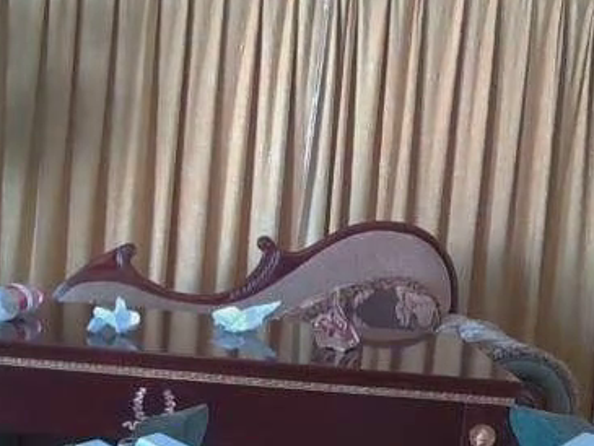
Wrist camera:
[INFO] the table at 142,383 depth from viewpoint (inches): 39.9
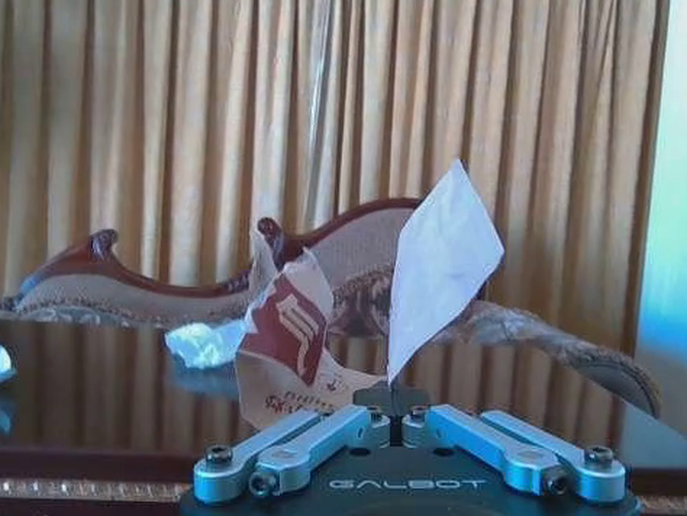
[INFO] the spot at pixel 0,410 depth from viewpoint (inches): 19.9
